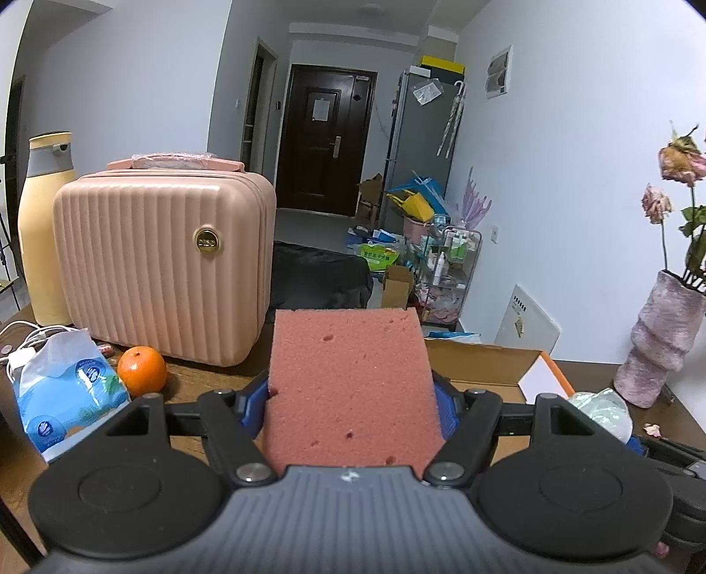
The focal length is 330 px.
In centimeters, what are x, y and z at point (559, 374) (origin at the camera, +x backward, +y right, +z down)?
(-37.3, 28.2, 10.7)

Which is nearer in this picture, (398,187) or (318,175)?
(398,187)

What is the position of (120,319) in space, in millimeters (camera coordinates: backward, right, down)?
(-355, -301, 32)

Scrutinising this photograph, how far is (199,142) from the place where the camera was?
2180 millimetres

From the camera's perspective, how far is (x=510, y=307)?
139.7 centimetres

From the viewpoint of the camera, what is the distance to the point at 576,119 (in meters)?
0.934

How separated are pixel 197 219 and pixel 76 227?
0.185 metres

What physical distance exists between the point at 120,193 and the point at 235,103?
287.6cm

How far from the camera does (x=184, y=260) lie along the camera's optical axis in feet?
1.059

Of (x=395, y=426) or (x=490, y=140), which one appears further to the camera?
(x=490, y=140)

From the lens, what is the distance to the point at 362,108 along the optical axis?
156.48 inches

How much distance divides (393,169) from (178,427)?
287.3cm

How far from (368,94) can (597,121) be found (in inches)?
148.73

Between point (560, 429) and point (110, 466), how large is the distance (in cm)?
12.0

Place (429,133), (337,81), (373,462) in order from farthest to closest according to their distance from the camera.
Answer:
(337,81) > (429,133) > (373,462)

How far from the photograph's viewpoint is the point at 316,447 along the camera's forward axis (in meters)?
0.106

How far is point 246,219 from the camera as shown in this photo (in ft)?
1.042

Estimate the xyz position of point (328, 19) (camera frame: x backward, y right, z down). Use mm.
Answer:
(-3080, -284, -3466)

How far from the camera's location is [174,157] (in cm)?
35.2

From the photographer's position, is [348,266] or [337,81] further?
[337,81]

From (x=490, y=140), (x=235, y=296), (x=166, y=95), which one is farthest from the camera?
(x=166, y=95)

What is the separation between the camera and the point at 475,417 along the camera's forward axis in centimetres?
8.4

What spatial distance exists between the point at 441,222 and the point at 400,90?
129.0cm
